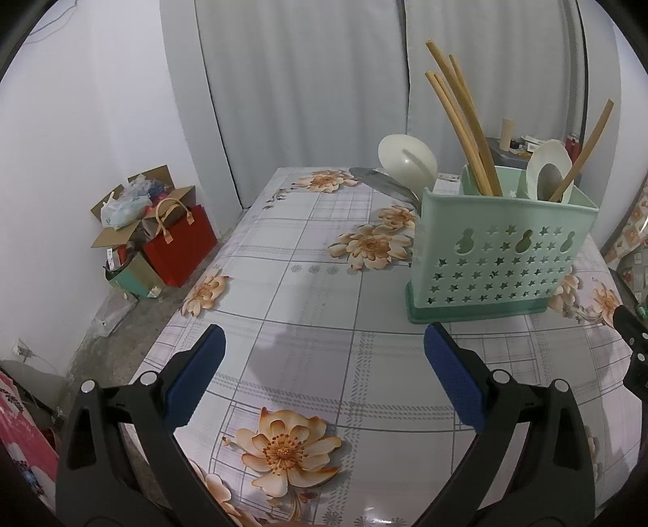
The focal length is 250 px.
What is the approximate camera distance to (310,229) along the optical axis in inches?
15.35

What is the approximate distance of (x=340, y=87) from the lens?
966mm

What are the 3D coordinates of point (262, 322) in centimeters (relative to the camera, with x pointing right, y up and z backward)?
(-7.1, -7.2, -26.6)

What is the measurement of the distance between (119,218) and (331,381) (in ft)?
3.764

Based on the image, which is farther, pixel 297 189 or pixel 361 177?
pixel 297 189

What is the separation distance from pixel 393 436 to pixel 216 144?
54.60 inches

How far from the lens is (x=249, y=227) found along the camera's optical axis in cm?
42.1

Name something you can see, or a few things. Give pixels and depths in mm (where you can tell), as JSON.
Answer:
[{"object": "utensil caddy", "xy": [498, 259], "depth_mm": 174}, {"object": "pink box", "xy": [20, 441]}, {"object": "table", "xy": [283, 308], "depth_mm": 278}]

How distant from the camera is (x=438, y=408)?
0.168 metres

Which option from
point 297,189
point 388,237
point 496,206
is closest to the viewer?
point 496,206

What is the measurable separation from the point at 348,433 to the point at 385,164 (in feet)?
0.745

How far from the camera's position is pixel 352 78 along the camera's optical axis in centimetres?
92.3

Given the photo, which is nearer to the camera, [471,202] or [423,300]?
[471,202]

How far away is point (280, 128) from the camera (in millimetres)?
1140

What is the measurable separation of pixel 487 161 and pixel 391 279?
0.186 meters

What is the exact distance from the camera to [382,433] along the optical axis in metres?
0.162

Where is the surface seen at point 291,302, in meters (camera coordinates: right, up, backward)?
(-0.040, -0.051, -0.283)

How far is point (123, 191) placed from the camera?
0.882 meters
